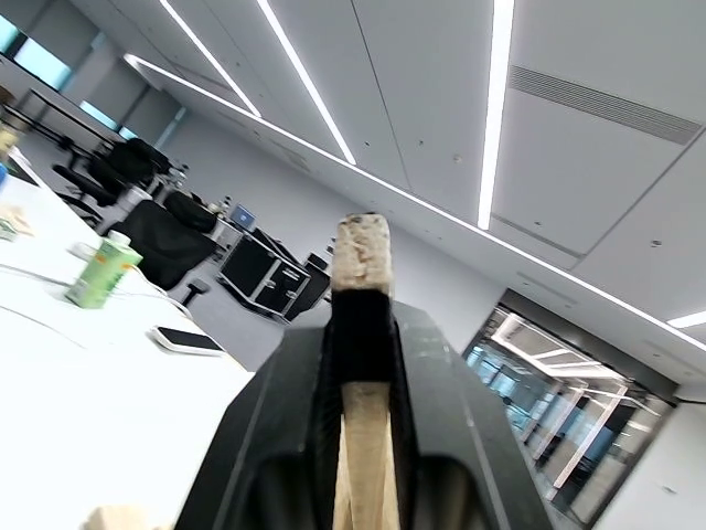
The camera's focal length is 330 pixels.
closer to camera: the surface at (30, 292) or the surface at (92, 234)?

The surface at (30, 292).

Does the camera see the surface at (169, 393) at a greater distance than the surface at (555, 117)?

No.

Along the viewing direction, how far away is the surface at (131, 400)? Round it. Write numbers in words.

Eighteen inches.

Need the closer of the surface at (63, 494) and the surface at (61, 203) to the camera.

The surface at (63, 494).

